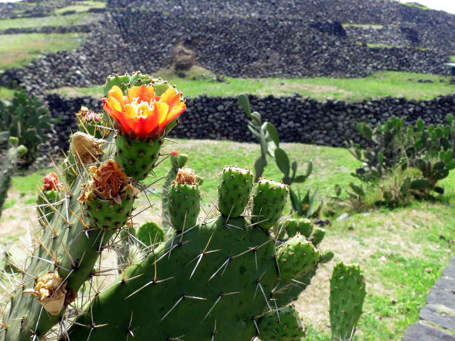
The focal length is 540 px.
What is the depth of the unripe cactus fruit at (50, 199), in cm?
65.0
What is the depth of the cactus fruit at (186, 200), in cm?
52.3
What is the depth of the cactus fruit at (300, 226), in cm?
78.7
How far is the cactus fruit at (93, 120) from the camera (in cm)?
53.1
